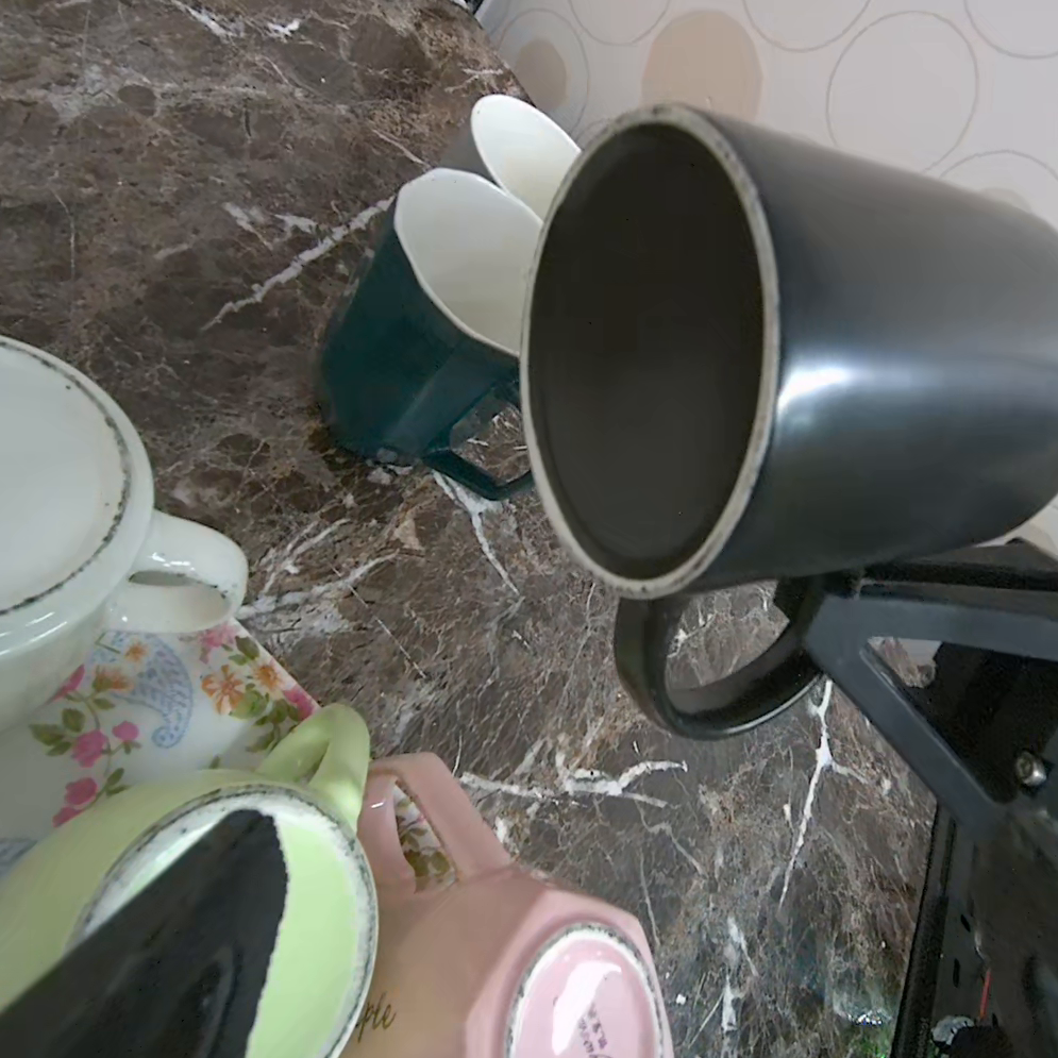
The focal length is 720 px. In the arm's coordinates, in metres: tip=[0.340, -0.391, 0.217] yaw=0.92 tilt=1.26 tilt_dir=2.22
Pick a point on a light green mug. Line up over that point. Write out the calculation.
Light green mug: pixel (96, 862)
Where the gripper would land: (343, 934)
Offset right in the picture ≈ -0.050 m
Offset up in the picture ≈ 0.007 m
Picture right, in the arm's axes = (cos(yaw), sin(yaw)) = (cos(0.92), sin(0.92)) = (0.606, 0.796)
Picture up, in the arm's axes = (-sin(yaw), cos(yaw)) = (-0.796, 0.606)
Move = offset right × picture right + offset up × picture up = -0.050 × (0.606, 0.796) + 0.007 × (-0.796, 0.606) = (-0.036, -0.036) m
Goal = tip + move = (0.340, -0.391) + (-0.036, -0.036) = (0.304, -0.427) m
Length of the move = √((-0.036)² + (-0.036)²) = 0.051 m
Lined up already (within 0.02 m)? 0.051 ≥ 0.02, so no
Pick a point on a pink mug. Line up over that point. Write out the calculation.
Pink mug: pixel (514, 991)
Where the gripper would land: (343, 934)
Offset right in the picture ≈ 0.039 m
Offset up in the picture ≈ -0.008 m
Picture right, in the arm's axes = (cos(yaw), sin(yaw)) = (cos(0.92), sin(0.92)) = (0.606, 0.796)
Picture up, in the arm's axes = (-sin(yaw), cos(yaw)) = (-0.796, 0.606)
Move = offset right × picture right + offset up × picture up = 0.039 × (0.606, 0.796) + (-0.008) × (-0.796, 0.606) = (0.030, 0.026) m
Goal = tip + move = (0.340, -0.391) + (0.030, 0.026) = (0.370, -0.365) m
Length of the move = √(0.030² + 0.026²) = 0.040 m
Lined up already (within 0.02 m)? 0.040 ≥ 0.02, so no
